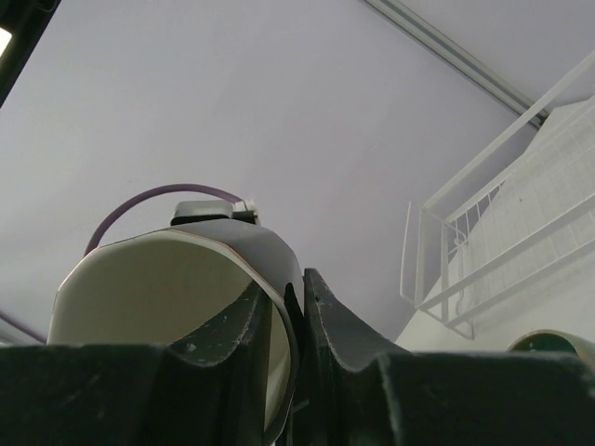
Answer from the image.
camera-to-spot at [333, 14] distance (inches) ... 28.6
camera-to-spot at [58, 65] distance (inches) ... 27.9
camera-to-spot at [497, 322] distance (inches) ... 21.1
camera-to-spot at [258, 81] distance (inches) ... 28.9
